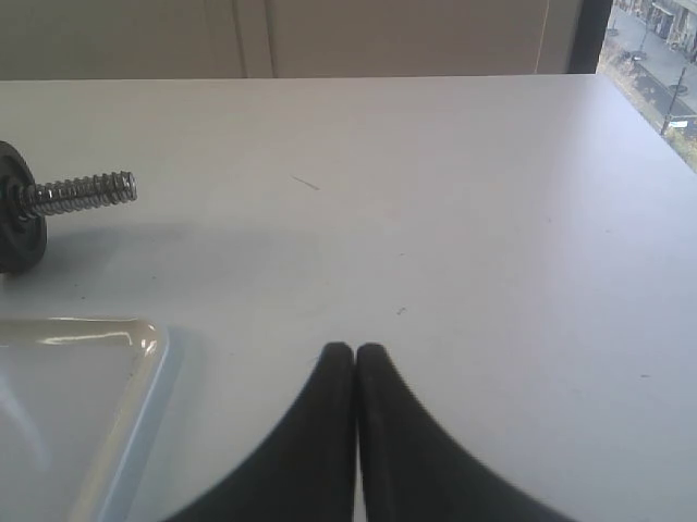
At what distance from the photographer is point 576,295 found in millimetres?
311

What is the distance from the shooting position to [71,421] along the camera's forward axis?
0.809ft

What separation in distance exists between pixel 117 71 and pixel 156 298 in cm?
49.3

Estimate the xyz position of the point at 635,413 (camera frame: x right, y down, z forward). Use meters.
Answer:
(0.131, 0.080, 0.246)

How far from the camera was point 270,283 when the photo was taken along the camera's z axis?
31.8cm

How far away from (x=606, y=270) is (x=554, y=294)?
0.044 m

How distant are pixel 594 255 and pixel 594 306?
0.049 metres

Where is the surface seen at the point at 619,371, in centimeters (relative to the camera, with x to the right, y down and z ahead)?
(13.4, 6.5, 26.6)

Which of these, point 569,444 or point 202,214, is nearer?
point 569,444

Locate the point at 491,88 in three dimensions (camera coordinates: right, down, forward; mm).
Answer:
(152, -157, 565)

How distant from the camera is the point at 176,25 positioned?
662 mm

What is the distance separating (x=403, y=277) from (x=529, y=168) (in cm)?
17.7

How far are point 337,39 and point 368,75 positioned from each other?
0.061 meters

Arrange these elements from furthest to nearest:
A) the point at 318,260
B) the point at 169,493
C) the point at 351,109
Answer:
the point at 351,109
the point at 318,260
the point at 169,493

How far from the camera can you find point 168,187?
41.5 centimetres

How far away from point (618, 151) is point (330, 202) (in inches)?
9.88

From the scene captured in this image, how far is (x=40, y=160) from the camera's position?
46.2 cm

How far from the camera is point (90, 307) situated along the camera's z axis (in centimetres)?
30.8

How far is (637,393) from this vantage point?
256 mm

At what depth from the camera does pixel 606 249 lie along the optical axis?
345mm

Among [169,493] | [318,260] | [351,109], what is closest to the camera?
[169,493]

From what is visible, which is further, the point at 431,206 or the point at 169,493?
the point at 431,206
